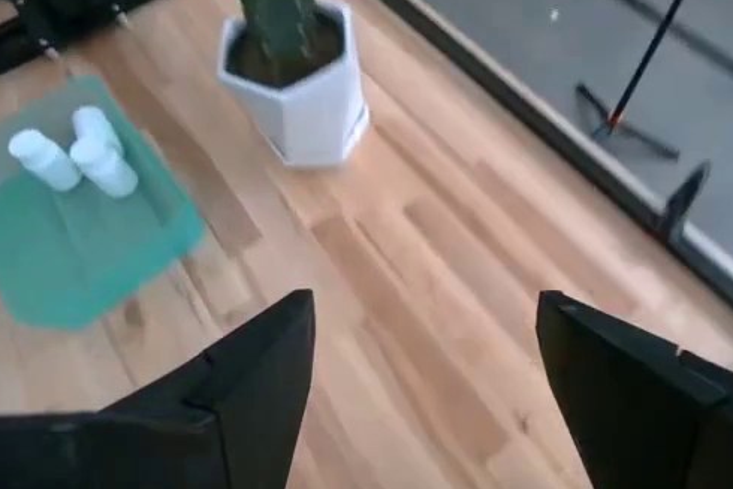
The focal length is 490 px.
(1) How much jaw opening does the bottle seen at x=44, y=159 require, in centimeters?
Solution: 3.8 cm
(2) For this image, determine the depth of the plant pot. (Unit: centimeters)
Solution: 47.1 cm
